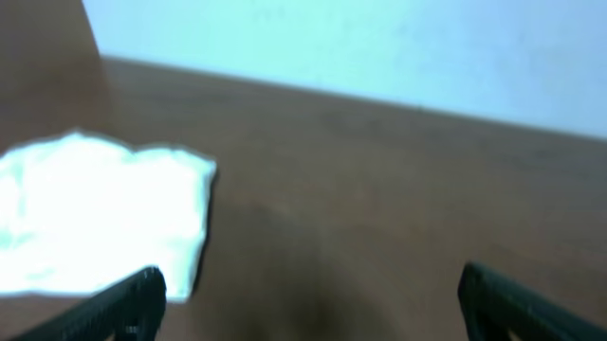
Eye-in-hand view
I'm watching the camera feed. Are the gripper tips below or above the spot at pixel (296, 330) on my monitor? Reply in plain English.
The gripper tips appear above the spot at pixel (296, 330) in the picture.
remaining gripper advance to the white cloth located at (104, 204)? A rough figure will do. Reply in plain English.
Moving straight along its axis, the tool tip reaches the level of the white cloth located at (104, 204) after 20 centimeters.
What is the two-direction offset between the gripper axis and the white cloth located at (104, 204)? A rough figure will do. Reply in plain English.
To center the white cloth located at (104, 204) on the tool axis, the gripper moves 21 centimeters to the left and 10 centimeters down.
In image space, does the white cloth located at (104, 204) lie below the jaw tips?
No.
